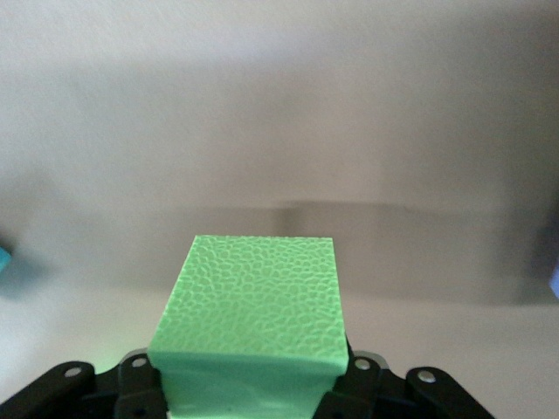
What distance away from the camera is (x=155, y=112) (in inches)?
6.85

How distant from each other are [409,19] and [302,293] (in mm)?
120

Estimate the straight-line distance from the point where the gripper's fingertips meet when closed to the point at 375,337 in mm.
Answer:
113

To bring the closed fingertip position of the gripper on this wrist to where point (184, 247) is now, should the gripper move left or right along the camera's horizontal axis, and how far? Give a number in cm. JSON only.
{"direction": "left", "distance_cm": 5.3}

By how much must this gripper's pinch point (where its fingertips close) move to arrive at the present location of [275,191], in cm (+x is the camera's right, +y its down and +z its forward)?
(0.7, -7.4, 2.6)

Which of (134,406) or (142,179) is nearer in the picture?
(134,406)

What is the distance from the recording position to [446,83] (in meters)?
0.151

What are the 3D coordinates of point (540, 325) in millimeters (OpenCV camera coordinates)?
(167, 73, 217)

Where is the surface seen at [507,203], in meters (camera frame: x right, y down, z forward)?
(0.119, -0.005, 0.177)

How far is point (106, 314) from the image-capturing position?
0.876ft

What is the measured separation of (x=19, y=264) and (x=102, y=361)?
116 mm

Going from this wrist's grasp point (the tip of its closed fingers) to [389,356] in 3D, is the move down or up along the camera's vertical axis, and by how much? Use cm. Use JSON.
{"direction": "down", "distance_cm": 4.5}

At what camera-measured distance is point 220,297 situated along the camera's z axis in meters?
0.117

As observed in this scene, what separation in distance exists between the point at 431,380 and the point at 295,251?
0.212 feet

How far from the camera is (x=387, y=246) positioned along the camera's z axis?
20.0 centimetres

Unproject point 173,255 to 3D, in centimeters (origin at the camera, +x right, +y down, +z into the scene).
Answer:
(-7.2, 2.8, 22.5)

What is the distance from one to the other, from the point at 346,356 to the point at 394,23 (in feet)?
0.433

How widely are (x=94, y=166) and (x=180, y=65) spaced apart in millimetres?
83

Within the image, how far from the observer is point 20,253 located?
243mm

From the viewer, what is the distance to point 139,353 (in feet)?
0.385

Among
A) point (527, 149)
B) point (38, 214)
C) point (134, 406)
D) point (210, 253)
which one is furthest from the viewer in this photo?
point (38, 214)

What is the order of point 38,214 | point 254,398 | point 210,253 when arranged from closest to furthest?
point 254,398 → point 210,253 → point 38,214

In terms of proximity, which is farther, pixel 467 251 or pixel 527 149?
pixel 467 251

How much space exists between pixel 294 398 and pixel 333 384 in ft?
0.046

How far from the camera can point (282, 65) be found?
0.509 ft

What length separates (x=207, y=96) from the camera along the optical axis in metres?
0.167

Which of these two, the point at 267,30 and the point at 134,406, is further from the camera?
the point at 267,30
